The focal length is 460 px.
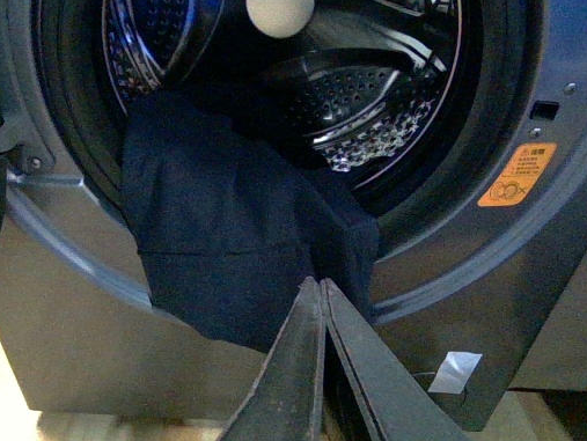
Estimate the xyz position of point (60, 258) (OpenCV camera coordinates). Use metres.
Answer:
(-0.230, 0.038, 0.445)

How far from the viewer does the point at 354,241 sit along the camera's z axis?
16.87 inches

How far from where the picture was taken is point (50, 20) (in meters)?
0.33

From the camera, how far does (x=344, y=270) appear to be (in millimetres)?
431

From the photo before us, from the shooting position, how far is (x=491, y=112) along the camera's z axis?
1.249 ft

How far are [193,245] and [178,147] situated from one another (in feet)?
0.31

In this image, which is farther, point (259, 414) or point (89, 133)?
point (89, 133)

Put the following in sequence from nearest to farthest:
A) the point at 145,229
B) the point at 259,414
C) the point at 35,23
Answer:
the point at 259,414
the point at 35,23
the point at 145,229

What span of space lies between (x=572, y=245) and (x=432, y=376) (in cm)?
22.7

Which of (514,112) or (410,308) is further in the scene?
(410,308)

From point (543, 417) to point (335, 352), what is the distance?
0.77 metres

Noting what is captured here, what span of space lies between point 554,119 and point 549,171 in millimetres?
50

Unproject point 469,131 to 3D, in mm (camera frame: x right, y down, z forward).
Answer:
(149, -76, 398)

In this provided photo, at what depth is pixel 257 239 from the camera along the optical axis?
1.399ft

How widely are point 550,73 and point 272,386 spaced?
0.36 m

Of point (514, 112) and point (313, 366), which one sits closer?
point (313, 366)

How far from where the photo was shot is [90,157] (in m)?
0.41

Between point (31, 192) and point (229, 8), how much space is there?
1.210ft

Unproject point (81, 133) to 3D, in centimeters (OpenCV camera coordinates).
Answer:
(-18.5, -7.6, 39.1)

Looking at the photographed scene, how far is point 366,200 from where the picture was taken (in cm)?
49.5

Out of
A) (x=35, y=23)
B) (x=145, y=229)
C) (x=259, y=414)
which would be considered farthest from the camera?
(x=145, y=229)

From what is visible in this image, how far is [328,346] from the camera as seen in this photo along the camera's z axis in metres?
0.08

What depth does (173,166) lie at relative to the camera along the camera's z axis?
0.42m
